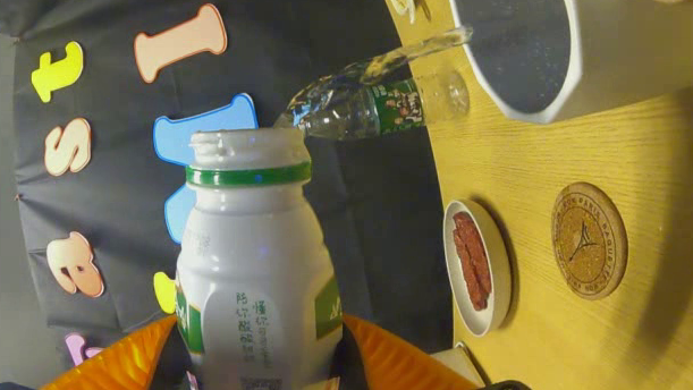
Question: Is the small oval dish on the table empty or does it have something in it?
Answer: It has something in it.

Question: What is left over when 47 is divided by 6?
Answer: The remainder is 5.

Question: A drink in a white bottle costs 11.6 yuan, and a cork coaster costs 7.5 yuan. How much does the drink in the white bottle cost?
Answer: The drink in the white bottle costs 11.6 yuan.

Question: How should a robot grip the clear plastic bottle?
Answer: Gently, so it doesn't get crushed.

Question: Now find how far the point at (61, 116) is from the point at (100, 22). [metres]
Answer: 0.362 meters

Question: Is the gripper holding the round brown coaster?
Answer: No, it isn't.

Question: How far is the small white bottle located at (255, 304) from me, looking through this camera, in metres?
Answer: 0.094 meters

